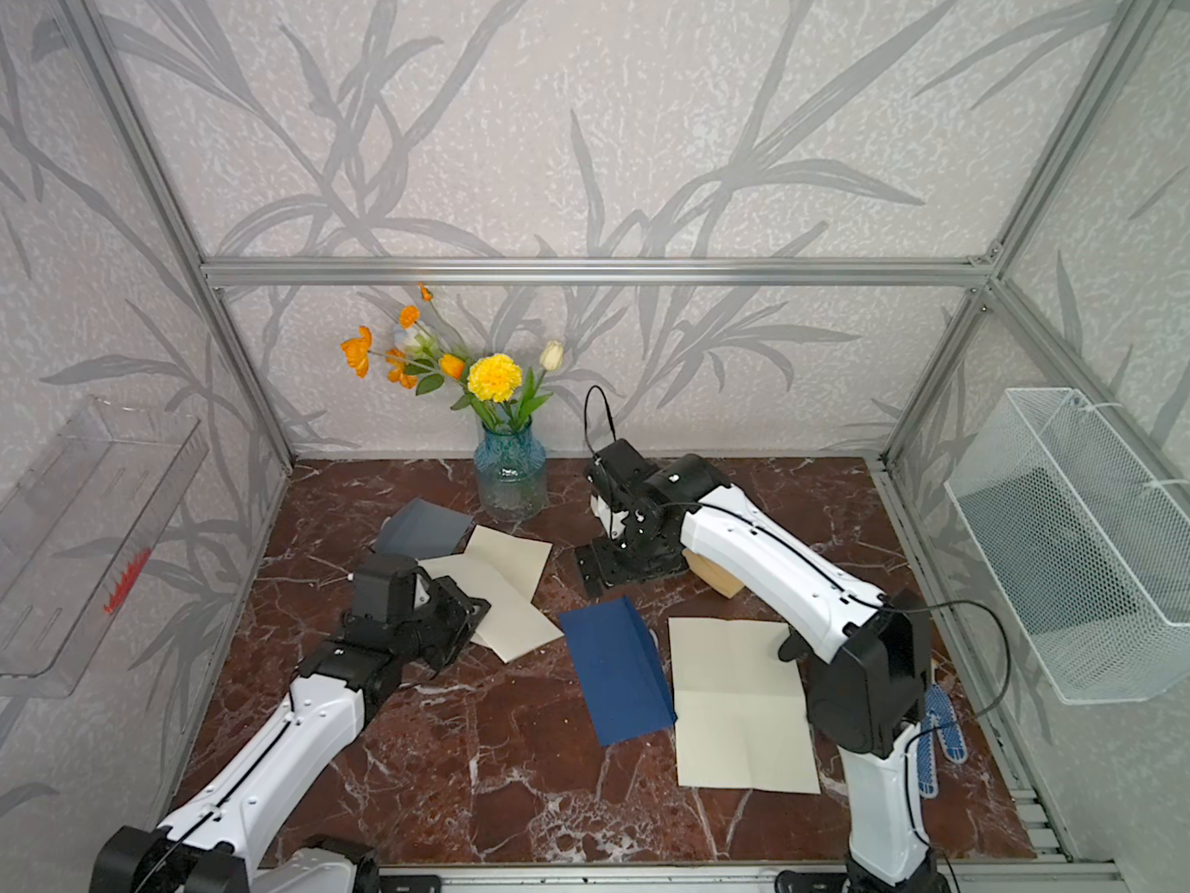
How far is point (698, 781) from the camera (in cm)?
84.7
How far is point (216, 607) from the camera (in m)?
1.043
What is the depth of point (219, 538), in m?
1.057
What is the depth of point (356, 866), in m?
0.646
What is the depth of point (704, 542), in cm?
60.3
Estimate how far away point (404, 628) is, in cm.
70.0
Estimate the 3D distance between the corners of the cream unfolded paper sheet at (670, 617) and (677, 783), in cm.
24.9
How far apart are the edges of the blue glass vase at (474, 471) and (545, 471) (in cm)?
12.0
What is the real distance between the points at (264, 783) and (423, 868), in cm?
39.3
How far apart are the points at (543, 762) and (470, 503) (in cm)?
48.4
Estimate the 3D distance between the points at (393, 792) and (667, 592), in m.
0.503
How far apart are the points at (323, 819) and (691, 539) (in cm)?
60.6
